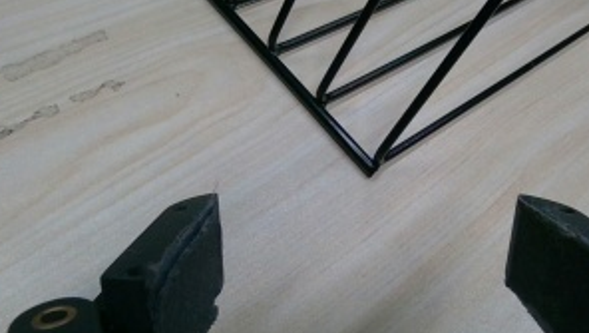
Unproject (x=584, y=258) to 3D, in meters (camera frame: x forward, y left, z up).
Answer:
(0.071, -0.051, -0.016)

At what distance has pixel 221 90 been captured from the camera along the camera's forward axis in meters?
0.170

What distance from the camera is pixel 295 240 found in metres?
0.140

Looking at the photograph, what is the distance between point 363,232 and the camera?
0.143 m

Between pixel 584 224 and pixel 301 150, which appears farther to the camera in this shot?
pixel 301 150

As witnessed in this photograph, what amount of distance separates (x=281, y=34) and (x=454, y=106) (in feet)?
0.260

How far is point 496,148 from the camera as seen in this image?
16.6 cm

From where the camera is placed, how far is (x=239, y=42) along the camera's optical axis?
18.5 cm

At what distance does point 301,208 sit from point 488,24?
0.136 meters

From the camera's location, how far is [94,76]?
17.0 centimetres

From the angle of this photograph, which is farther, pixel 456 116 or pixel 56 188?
pixel 456 116

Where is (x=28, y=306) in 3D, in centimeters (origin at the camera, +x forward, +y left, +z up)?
(12.5, 7.5, -4.0)

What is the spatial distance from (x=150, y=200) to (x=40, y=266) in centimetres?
3.6

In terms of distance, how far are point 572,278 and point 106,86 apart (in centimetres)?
16.0

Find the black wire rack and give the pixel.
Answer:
[375,106]

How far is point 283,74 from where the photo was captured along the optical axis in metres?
0.173

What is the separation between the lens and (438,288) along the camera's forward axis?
0.441 ft

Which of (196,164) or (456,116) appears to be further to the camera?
(456,116)
